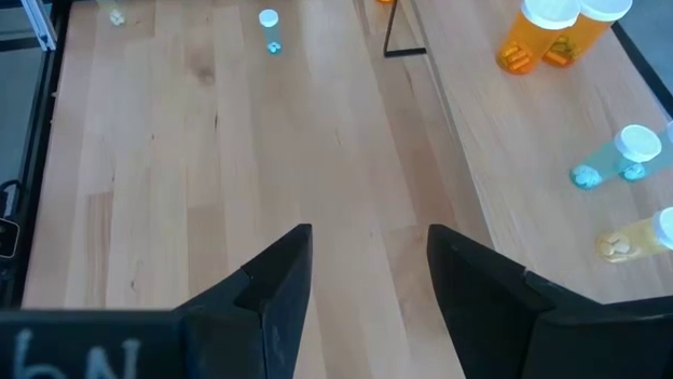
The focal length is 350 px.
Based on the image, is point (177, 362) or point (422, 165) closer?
point (177, 362)

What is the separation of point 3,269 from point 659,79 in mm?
2158

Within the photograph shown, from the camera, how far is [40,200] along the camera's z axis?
43.7 centimetres

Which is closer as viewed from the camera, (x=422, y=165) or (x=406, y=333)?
(x=406, y=333)

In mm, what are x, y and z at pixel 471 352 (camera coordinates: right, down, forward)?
(31, 38, 81)

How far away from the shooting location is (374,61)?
539 millimetres

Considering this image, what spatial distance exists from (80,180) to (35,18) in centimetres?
28.3

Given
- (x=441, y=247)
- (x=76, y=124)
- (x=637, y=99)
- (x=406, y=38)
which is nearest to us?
(x=441, y=247)

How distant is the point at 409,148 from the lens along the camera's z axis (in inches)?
18.71

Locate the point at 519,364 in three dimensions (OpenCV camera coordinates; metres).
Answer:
(0.033, 0.032, 0.064)

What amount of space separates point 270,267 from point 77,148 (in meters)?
0.52

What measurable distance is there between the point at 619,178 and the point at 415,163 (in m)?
0.22

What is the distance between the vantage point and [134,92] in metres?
0.51

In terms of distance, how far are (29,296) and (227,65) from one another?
38.8cm

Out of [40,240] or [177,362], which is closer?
[177,362]

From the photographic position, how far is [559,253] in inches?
10.65

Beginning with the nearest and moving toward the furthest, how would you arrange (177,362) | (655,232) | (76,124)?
1. (177,362)
2. (655,232)
3. (76,124)

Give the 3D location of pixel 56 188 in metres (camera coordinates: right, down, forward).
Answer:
(-0.364, -0.001, 0.444)

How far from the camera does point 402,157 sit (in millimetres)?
469

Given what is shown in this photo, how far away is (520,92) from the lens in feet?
1.10

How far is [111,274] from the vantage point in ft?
1.31

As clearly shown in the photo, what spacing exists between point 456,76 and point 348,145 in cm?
17.6

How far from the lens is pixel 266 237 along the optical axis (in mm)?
421
